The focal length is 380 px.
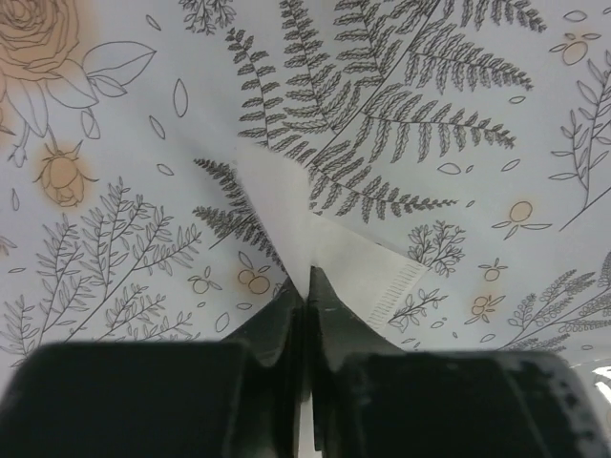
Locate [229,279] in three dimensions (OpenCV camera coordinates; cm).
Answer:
(-3.3, 2.0, 15.2)

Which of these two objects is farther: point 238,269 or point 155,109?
point 238,269

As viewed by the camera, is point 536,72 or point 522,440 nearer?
point 522,440

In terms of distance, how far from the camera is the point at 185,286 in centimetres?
15.4

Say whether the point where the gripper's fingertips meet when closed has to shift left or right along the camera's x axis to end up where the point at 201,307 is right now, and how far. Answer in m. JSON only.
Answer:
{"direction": "left", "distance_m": 0.044}

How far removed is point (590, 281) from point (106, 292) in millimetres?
200

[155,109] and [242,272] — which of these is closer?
[155,109]

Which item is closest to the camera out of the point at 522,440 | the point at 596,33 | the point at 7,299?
the point at 522,440

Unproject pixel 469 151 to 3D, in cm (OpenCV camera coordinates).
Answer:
(5.7, -2.9, 13.5)

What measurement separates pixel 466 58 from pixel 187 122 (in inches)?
3.86

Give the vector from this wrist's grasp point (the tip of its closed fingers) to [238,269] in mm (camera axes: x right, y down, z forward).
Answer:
(-27, -4, 2)

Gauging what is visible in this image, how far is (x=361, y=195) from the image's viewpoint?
5.52 inches

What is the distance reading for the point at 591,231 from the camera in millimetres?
144

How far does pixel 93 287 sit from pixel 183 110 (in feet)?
0.28

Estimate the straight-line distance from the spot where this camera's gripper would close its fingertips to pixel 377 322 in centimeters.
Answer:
3.7

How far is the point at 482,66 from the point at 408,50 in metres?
0.03

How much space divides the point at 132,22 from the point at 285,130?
0.199 feet

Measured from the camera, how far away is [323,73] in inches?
4.98

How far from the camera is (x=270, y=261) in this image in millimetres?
150

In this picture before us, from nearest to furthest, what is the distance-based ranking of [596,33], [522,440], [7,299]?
[522,440] → [596,33] → [7,299]

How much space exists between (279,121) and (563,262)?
12.5 cm

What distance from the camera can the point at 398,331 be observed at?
16.0cm

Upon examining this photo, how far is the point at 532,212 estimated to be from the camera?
14.2 cm

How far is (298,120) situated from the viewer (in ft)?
0.43

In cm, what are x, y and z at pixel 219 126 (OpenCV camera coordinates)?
(-3.3, -3.7, 13.2)

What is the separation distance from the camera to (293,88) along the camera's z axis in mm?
128

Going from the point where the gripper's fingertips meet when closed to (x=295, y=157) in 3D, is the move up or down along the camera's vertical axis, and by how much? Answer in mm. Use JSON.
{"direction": "up", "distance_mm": 46}
